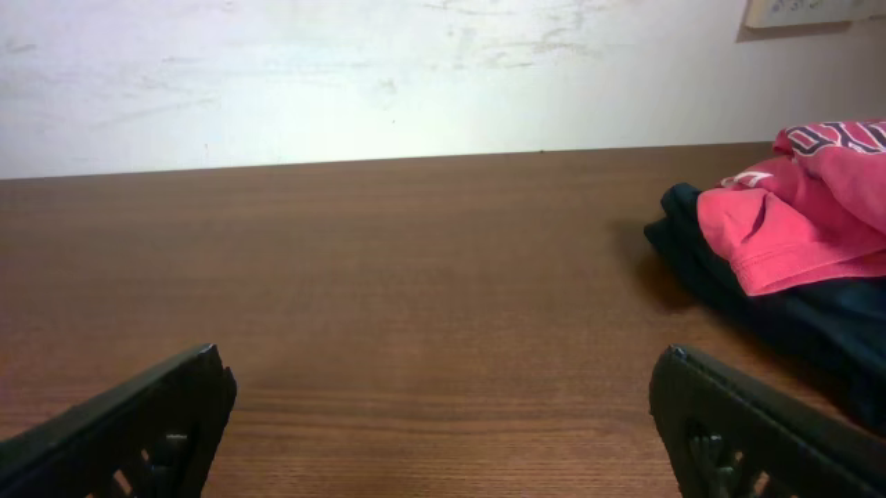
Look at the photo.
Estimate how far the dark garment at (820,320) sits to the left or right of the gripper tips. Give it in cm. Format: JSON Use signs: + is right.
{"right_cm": 22.2}

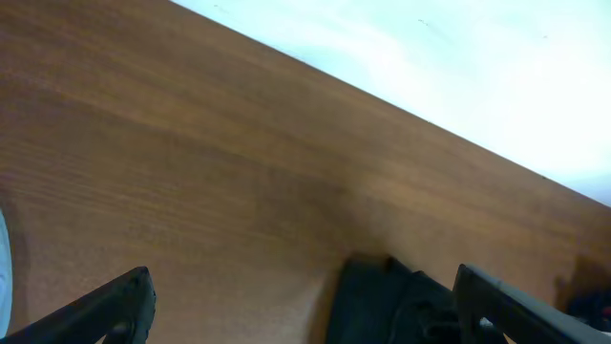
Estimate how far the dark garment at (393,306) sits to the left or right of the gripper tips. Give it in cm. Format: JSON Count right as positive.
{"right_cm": 11.7}

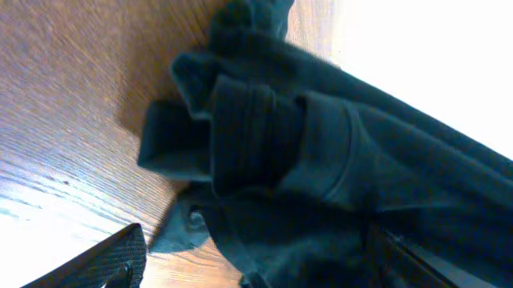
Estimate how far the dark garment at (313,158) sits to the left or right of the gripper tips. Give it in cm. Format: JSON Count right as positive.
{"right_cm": 2.4}

